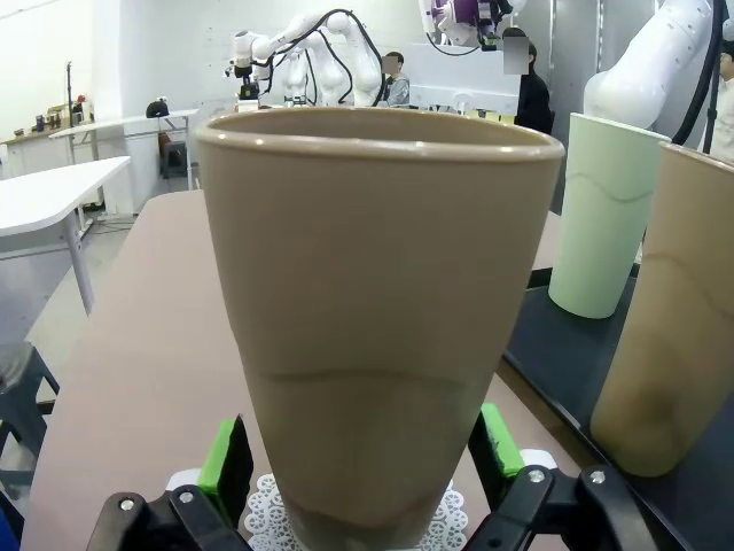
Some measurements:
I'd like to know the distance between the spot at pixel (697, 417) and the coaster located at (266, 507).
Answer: 0.203 m
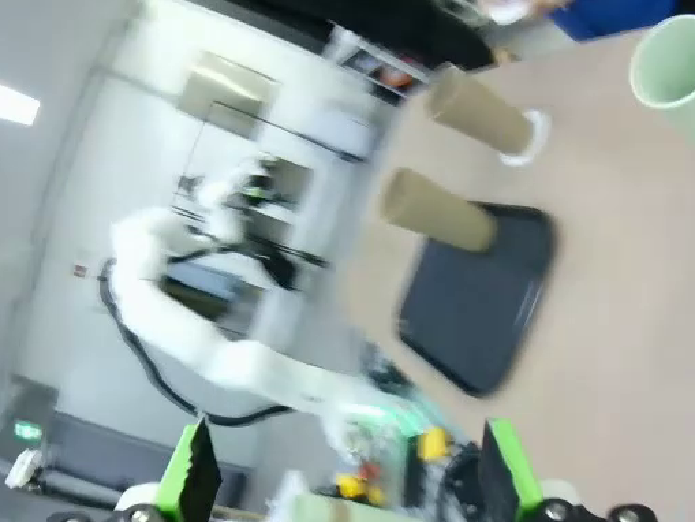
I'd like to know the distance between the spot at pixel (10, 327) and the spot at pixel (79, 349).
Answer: 0.662 m
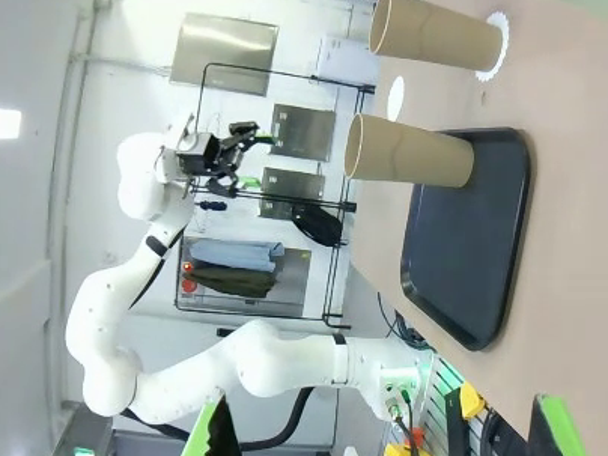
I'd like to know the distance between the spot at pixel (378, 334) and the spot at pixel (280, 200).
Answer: 1.312 m
